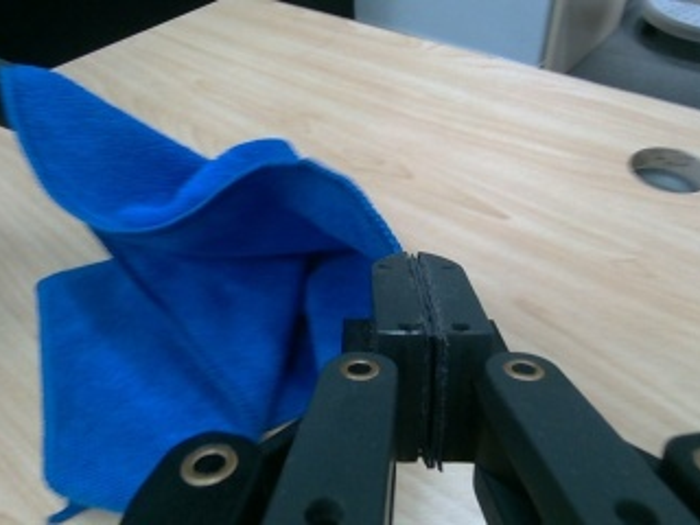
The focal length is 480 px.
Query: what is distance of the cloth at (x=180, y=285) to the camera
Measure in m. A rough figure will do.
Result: The camera is 0.24 m from the cloth at (x=180, y=285).
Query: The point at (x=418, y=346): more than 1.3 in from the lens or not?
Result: yes
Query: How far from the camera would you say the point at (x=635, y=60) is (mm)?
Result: 1565 mm, roughly.
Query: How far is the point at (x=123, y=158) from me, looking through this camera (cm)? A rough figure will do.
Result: 21 cm or so.
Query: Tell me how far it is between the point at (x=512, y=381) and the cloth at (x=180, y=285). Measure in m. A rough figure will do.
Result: The distance is about 0.21 m.
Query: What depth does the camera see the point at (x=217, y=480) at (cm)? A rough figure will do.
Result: It's 5 cm away.
